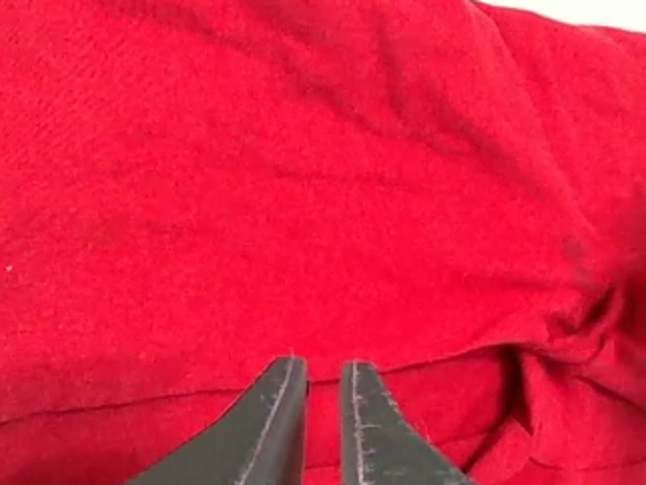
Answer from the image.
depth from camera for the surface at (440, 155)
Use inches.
10.8
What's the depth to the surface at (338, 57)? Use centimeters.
24.4
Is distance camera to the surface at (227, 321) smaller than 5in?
no
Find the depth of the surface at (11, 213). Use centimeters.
19.0
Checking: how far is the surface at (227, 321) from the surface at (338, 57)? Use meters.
0.088
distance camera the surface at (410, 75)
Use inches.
10.2
